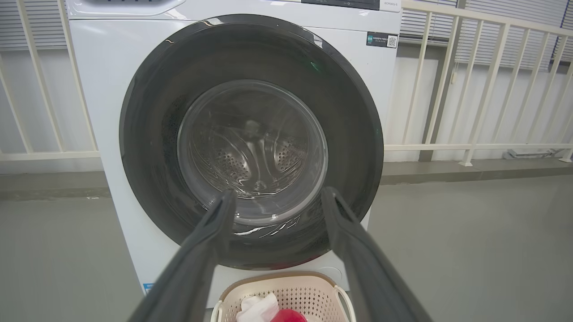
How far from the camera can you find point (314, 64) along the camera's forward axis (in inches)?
14.98

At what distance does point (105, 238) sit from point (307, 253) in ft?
2.590

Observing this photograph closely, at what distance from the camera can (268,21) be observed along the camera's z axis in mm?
342

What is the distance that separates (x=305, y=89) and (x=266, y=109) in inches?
3.62

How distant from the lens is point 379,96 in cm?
46.1

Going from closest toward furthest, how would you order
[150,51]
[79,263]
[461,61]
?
[150,51], [79,263], [461,61]

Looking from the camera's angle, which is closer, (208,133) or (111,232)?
(208,133)

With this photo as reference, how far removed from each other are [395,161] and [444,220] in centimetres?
59.8

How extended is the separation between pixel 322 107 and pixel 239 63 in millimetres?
175

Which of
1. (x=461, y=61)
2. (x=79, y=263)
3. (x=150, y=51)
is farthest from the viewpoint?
(x=461, y=61)

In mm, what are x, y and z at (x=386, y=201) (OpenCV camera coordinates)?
(614, 188, 1334)

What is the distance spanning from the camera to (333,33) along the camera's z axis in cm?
40.9

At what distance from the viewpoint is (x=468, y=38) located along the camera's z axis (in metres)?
1.378

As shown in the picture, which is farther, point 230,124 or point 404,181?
point 404,181

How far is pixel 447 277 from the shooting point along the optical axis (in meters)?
0.806

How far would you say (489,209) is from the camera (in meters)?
1.359

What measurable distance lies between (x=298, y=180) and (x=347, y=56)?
11.26 inches

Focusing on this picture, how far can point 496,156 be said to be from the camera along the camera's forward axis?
176.5cm

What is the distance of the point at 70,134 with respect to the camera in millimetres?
1324

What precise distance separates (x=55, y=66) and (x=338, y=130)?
171.3cm

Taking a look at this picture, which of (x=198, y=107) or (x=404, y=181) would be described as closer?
(x=198, y=107)

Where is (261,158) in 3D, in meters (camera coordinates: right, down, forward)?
(-0.059, -0.031, 0.508)

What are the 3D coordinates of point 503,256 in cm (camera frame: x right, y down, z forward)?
(98.8, 39.1, 94.3)
